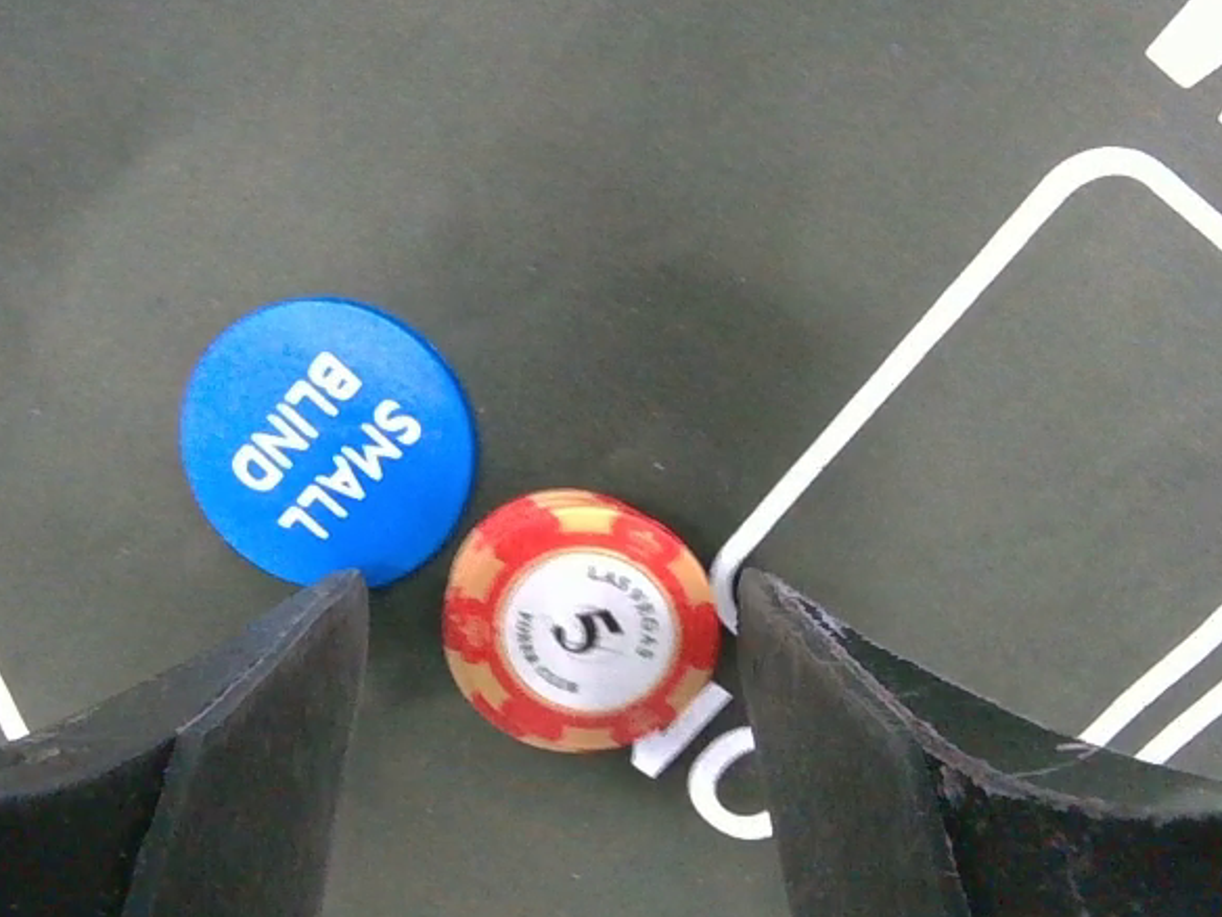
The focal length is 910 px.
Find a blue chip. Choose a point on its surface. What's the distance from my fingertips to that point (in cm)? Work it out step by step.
Where the fingertips would meet: at (547, 642), depth ≈ 14.8 cm
Blue chip: at (329, 417), depth ≈ 14.7 cm
Forward = object depth - fingertip depth = 14.7 - 14.8 = -0.1 cm
Right of the fingertips ≈ -3.5 cm
Down from the fingertips ≈ -3.6 cm
Total distance = √(forward² + right² + down²) = √((-0.1)² + (-3.5)² + (-3.6)²) = 5.0 cm
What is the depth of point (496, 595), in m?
0.14
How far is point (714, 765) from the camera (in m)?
0.16
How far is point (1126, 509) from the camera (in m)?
0.14
